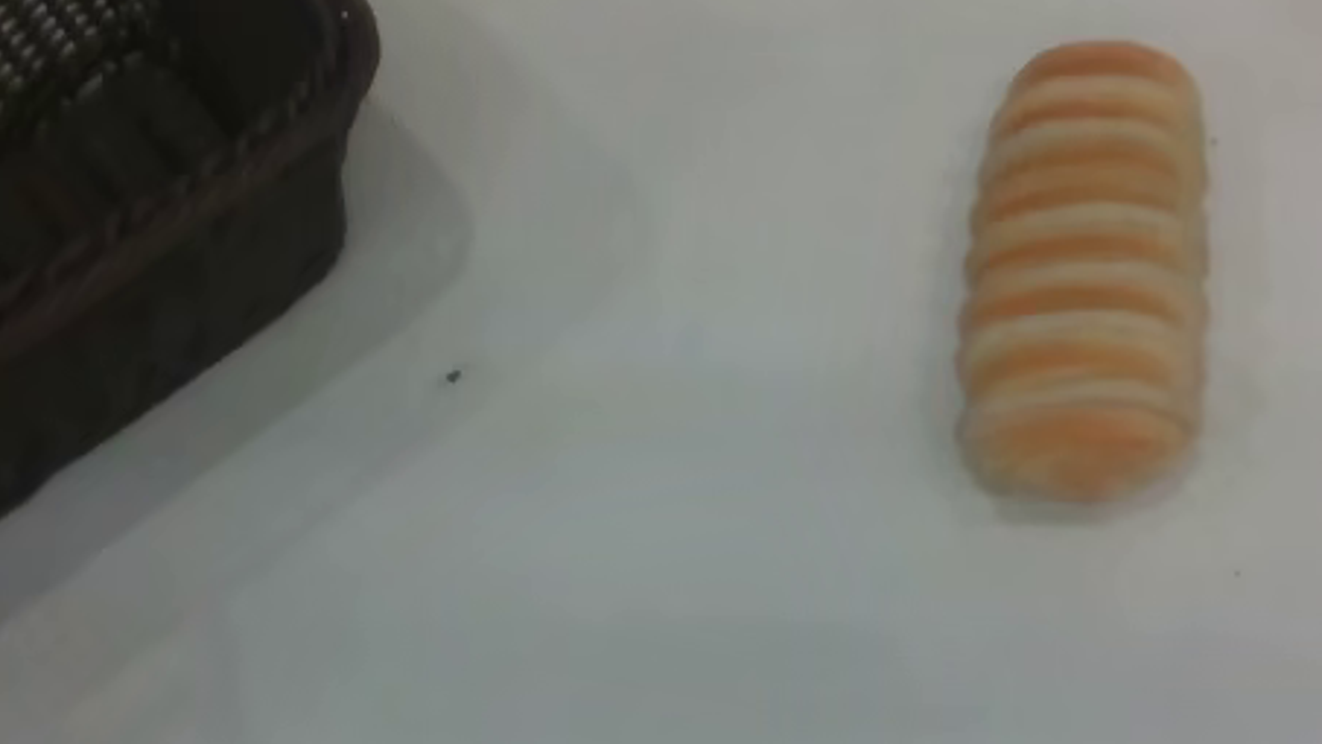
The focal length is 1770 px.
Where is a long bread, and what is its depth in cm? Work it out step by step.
Location: (1087, 264)
Edge pixels: (964, 274), (1206, 274)
Size in pixels = 1206 − 964 = 242 px
Actual size ≈ 6.3 cm
Depth = focal length × actual size / size in pixels = 1770 × 6.3 / 242 = 46.1 cm
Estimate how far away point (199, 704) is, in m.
0.518
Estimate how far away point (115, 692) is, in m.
0.527
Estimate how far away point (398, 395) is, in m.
0.556
